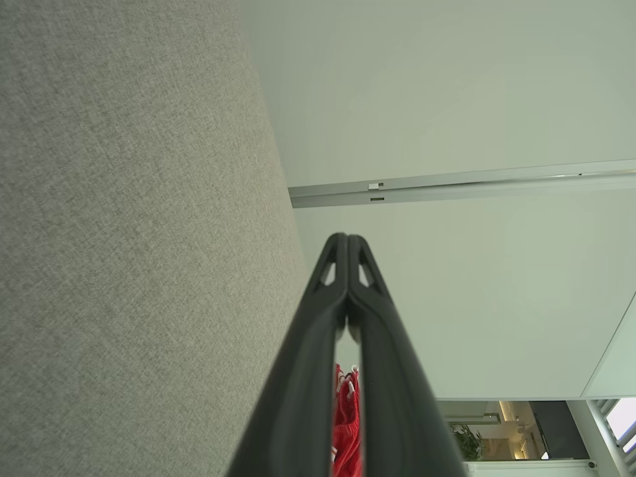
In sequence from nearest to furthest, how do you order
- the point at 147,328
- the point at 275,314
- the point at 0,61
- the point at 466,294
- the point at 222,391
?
1. the point at 0,61
2. the point at 147,328
3. the point at 222,391
4. the point at 275,314
5. the point at 466,294

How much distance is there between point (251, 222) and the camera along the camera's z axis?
12.94 inches

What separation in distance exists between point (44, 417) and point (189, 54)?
23.4 centimetres

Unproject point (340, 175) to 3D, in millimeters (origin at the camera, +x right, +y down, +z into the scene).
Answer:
(58, -165, 818)

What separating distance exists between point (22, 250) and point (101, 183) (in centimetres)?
4.8

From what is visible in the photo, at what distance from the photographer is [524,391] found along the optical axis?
4.091 feet

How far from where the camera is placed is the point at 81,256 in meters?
0.153

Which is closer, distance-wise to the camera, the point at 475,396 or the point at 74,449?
the point at 74,449

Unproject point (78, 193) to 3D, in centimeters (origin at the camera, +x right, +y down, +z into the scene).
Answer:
(-11.1, -2.1, 15.1)

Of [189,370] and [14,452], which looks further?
[189,370]

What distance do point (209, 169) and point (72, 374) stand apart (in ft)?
0.524

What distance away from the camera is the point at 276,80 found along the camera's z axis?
696 millimetres

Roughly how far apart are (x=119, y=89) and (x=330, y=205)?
28.35 inches

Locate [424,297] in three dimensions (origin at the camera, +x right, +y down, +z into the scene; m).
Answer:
(0.349, 0.190, 1.040)

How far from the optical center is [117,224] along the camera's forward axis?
0.172 m

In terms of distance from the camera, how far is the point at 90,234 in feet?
0.516

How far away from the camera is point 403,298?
41.76 inches

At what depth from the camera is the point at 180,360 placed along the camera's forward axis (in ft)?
0.714

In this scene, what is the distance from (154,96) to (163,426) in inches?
8.04

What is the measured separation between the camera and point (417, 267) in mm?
955

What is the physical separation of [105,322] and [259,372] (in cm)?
19.1

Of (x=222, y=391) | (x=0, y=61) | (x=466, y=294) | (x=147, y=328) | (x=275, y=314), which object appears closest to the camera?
(x=0, y=61)

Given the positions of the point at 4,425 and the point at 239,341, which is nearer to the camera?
the point at 4,425
